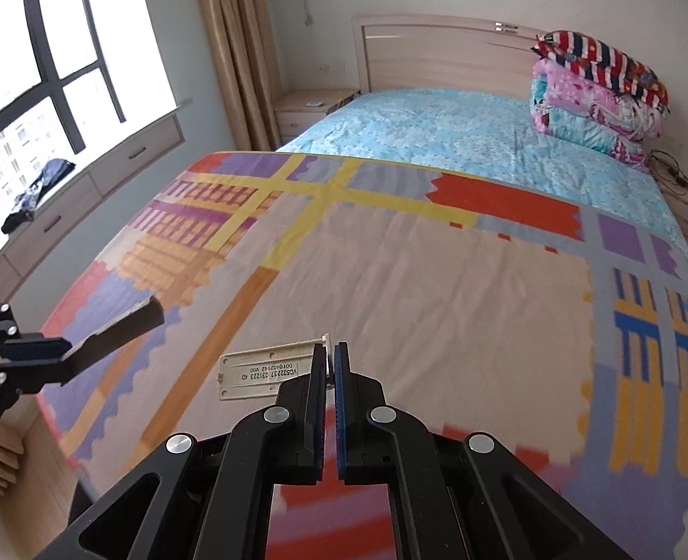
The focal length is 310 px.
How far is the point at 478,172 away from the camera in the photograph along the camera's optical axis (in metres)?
0.83

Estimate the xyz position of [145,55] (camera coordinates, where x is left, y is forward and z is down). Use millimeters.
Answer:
(1094, 1117, -1259)

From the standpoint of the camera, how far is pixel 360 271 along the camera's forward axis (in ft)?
0.89

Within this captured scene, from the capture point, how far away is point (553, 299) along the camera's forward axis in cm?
22.0

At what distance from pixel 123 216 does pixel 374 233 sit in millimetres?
1480

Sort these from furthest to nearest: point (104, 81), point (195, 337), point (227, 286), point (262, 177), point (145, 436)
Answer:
point (104, 81)
point (262, 177)
point (227, 286)
point (195, 337)
point (145, 436)

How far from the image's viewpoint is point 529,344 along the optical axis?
20.1cm

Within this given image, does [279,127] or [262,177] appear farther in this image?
[279,127]

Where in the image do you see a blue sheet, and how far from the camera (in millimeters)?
[436, 122], 1150 millimeters

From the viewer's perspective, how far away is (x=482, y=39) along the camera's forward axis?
3.779 feet

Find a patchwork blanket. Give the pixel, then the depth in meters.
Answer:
(411, 293), 0.249 meters

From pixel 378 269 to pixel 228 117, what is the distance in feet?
5.83

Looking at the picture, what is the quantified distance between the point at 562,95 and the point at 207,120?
5.909ft

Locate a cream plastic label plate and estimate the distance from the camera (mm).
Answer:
(262, 374), 129 mm

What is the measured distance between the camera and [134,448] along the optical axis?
7.21 inches

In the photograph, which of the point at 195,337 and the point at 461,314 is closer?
the point at 461,314

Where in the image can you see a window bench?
(84, 188)

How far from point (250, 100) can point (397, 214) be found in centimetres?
167.1

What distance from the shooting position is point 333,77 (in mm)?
1766

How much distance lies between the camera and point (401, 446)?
0.07m

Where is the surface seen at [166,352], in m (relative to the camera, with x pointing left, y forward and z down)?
(0.160, 0.243, 0.066)
